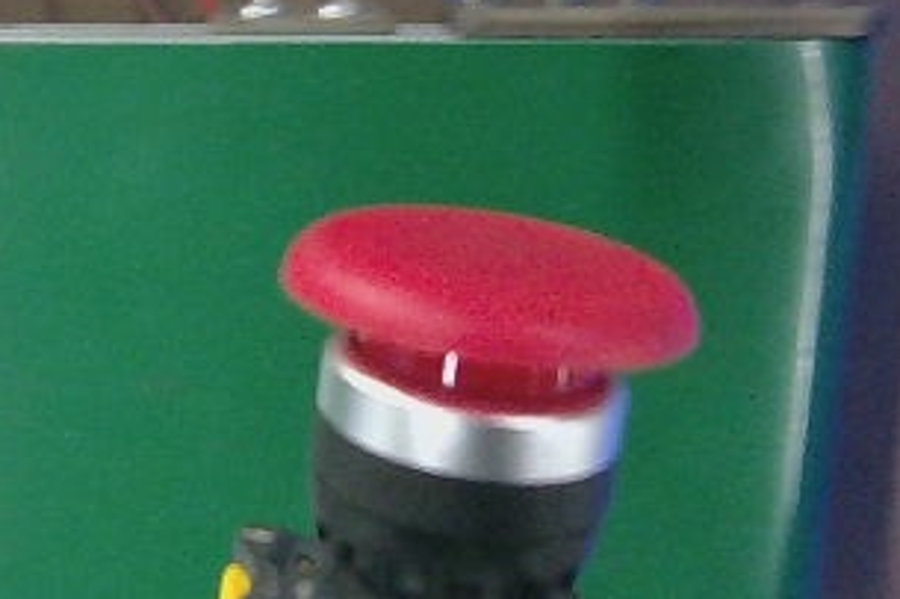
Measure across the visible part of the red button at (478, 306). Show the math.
Physical size ≈ 4.2 cm
Edge pixels: (285, 287), (697, 328)
Size in pixels = √((697 - 285)² + (328 - 287)²) = 414 px
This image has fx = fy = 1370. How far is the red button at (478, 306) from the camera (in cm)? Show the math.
Distance = focal length · physical size / size in pixels = 1370 · 4.2 / 414 = 13.9 cm
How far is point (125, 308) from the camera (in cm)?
25.7
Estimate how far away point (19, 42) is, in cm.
24.6
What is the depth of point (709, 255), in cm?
25.7
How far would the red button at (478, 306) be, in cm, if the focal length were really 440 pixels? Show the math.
Distance = focal length · physical size / size in pixels = 440 · 4.2 / 414 = 4.5 cm
